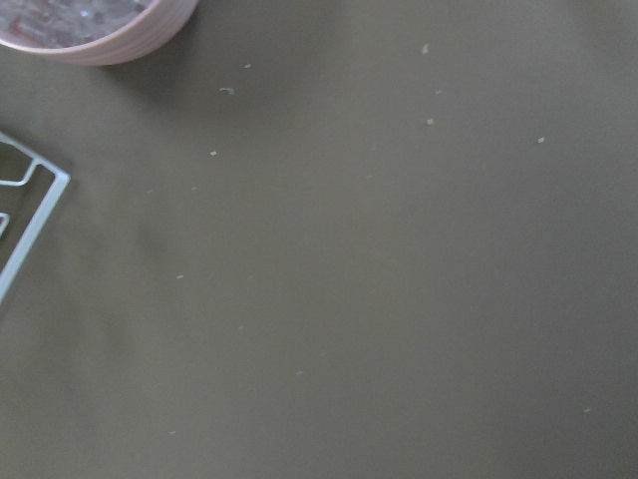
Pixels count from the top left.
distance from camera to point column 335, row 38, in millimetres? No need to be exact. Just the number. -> 378
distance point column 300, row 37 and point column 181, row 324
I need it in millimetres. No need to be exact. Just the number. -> 255
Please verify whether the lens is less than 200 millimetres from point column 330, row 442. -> No.
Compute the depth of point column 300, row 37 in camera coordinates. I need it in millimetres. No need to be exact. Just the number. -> 380
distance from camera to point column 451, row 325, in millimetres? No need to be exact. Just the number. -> 363
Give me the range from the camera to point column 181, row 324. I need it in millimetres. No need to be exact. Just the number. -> 383
